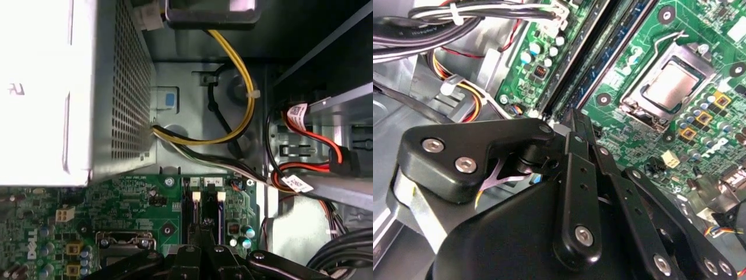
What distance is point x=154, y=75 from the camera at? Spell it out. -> Twenty-one centimetres.
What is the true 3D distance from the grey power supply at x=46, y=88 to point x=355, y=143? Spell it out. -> Twenty-five centimetres.
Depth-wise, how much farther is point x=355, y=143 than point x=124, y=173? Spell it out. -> Eleven centimetres.
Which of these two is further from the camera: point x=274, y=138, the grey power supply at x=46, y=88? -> Point x=274, y=138.
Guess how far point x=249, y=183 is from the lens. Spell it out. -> Twenty-one centimetres.
